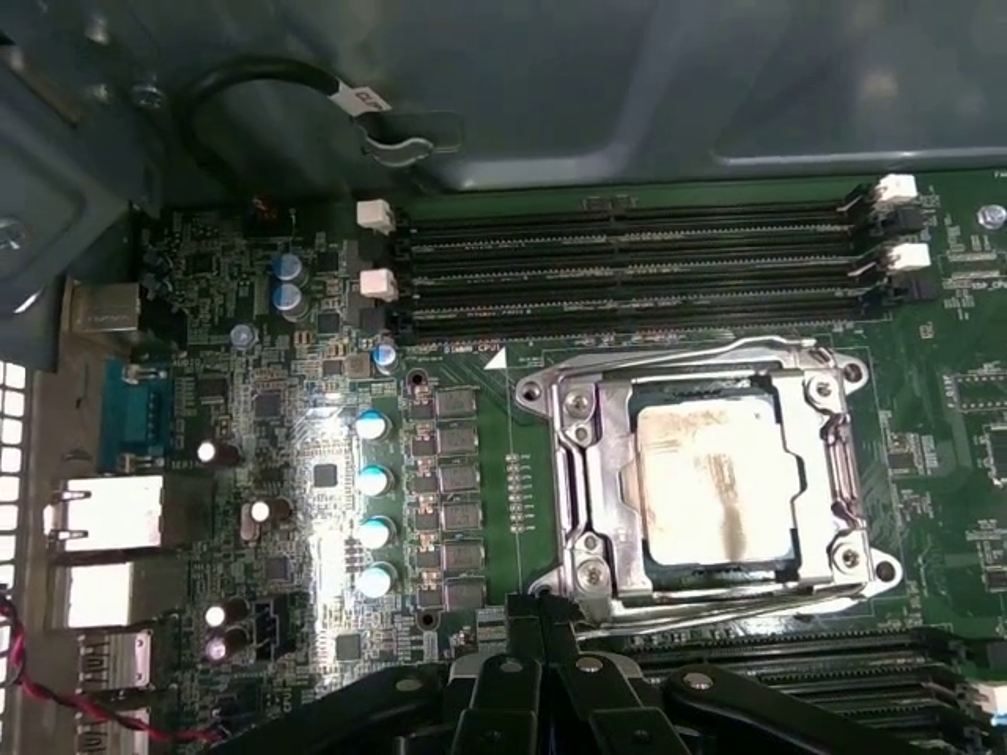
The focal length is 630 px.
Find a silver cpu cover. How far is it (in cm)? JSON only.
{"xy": [708, 491], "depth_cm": 16.7}
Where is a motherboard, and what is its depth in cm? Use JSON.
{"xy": [425, 409], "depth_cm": 17.7}
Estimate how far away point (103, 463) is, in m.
0.162
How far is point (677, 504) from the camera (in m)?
0.167
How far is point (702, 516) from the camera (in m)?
0.166
